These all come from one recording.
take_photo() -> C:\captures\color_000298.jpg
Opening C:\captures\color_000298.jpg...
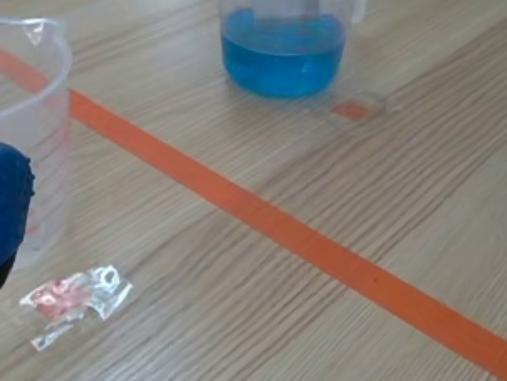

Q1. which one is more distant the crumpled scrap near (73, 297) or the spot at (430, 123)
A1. The spot at (430, 123), it's more distant.

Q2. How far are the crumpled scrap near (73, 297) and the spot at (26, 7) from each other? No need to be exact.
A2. Just about 32 cm.

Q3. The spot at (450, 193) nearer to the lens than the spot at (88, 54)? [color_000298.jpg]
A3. Yep.

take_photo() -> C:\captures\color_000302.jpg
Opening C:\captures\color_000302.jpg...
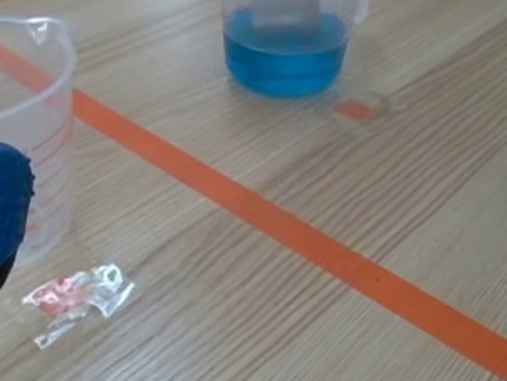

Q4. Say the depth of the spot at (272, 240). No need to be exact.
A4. I'd estimate 31 cm.

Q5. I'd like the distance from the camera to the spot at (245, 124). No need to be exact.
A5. Looks like 39 cm.

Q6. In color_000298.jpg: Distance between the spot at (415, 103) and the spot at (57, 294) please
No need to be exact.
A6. I get 25 cm.

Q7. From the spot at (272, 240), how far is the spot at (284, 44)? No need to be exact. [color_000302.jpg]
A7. About 13 cm.

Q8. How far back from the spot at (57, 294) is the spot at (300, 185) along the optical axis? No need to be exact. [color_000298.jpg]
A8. Close to 7 cm.

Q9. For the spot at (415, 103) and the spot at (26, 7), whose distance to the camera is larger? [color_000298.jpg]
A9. The spot at (26, 7) is deeper.

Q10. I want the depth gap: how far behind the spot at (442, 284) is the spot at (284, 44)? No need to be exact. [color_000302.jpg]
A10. 9 cm, approximately.

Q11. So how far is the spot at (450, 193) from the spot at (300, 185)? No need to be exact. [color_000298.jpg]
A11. Straight line: 8 cm.

